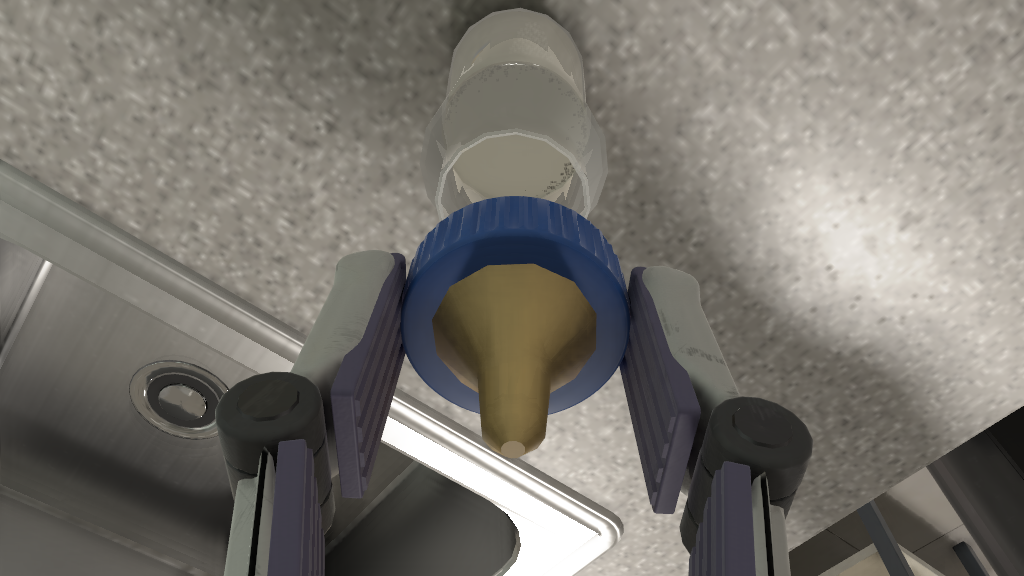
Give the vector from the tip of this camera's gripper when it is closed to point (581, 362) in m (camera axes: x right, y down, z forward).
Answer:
(0.013, 0.004, 0.002)

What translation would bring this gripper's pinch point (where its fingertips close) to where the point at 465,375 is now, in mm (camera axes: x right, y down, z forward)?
(-10, 6, -4)

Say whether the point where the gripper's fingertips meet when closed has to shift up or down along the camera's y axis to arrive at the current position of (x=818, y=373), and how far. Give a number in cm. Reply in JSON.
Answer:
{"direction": "down", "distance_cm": 3.3}

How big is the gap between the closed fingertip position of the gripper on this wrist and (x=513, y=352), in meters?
0.013

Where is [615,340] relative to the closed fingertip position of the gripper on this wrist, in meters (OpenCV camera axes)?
(0.021, -0.001, 0.004)

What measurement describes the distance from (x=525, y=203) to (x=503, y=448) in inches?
1.97

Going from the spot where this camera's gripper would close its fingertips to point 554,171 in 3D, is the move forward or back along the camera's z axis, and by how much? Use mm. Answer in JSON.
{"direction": "forward", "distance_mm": 89}

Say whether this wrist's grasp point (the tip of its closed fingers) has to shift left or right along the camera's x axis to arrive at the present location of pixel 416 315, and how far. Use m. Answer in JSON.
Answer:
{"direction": "left", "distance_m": 0.020}

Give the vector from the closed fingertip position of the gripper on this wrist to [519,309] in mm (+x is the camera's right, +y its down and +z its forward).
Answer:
(1, -7, -9)

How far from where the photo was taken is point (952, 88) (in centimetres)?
27.6

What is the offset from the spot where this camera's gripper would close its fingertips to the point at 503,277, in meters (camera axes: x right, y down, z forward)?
(-0.002, -0.013, -0.006)

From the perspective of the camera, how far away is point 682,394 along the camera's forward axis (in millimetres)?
107

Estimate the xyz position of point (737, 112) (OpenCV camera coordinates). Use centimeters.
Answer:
(9.3, -7.2, 28.3)

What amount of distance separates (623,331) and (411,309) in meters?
0.043

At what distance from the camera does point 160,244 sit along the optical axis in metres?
0.320

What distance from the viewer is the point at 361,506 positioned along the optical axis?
669 mm

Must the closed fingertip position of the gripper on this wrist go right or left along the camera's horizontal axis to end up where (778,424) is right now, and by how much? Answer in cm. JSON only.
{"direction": "right", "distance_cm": 3.9}

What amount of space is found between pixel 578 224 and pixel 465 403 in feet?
0.151

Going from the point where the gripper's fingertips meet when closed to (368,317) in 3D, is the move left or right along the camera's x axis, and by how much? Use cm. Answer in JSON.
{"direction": "left", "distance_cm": 2.6}

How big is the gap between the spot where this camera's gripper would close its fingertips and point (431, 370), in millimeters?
20
